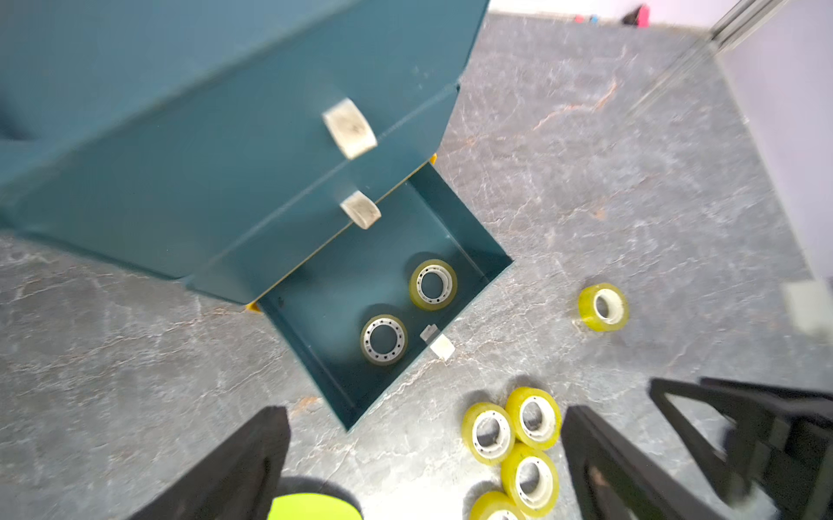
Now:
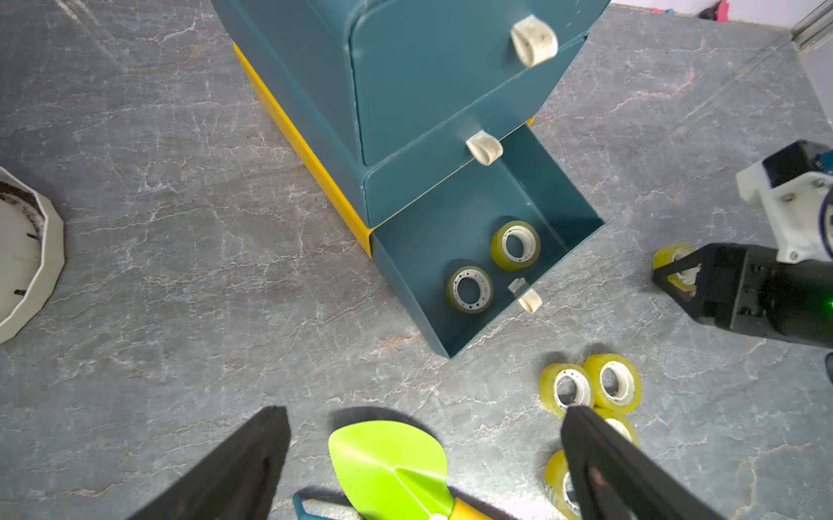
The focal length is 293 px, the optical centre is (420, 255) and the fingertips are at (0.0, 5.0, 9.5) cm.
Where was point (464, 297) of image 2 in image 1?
[378, 347]
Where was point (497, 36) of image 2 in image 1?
[313, 124]
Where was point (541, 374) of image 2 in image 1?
[463, 417]
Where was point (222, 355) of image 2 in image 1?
[108, 445]
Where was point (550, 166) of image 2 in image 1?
[457, 203]
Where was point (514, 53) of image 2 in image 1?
[334, 141]
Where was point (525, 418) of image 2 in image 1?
[447, 466]
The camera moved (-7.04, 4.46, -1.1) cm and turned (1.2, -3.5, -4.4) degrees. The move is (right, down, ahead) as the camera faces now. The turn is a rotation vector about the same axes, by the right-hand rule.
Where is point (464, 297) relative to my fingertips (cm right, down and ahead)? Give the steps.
Same point in image 1: (378, 347)
Lens distortion: small
Without the rotation = (378, 347) rotated by (-1.2, 3.5, 4.4) degrees = (389, 350)
Disparity in x = 389 − 464 = -75 px
Pixels from centre = 389 − 420 = -31 px
Depth = (focal length × move right − pixels from centre × move ahead) / disparity = (293 × (-7.04) − (-31) × (-1.1)) / (-75) = (-2062.72 − 34.1) / (-75) = -2096.82 / (-75) = 28.0 cm
Right of the camera ≈ 4.2 cm
Down from the camera ≈ 3.7 cm
From the fingertips = (right, down, depth) − fingertips = (4.2, 3.7, 28.0) − (0.0, 5.0, 9.5) = (4.2, -1.3, 18.5) cm
If I closed now, would that point be between the fingertips? no
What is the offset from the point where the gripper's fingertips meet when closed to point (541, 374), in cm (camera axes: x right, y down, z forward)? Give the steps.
Same point in image 1: (463, 417)
Lens distortion: small
Without the rotation = (463, 417) rotated by (-1.2, 3.5, 4.4) degrees = (469, 430)
Disparity in x = 469 − 541 = -72 px
Pixels from centre = 469 − 420 = 49 px
Depth = (focal length × move right − pixels from centre × move ahead) / disparity = (293 × (-7.04) − 49 × (-1.1)) / (-72) = (-2062.72 − (-53.9)) / (-72) = -2008.82 / (-72) = 27.9 cm
Right of the camera ≈ 11.5 cm
Down from the camera ≈ 10.6 cm
From the fingertips = (right, down, depth) − fingertips = (11.5, 10.6, 27.9) − (0.0, 5.0, 9.5) = (11.5, 5.6, 18.4) cm
If I closed now, would that point be between the fingertips? no
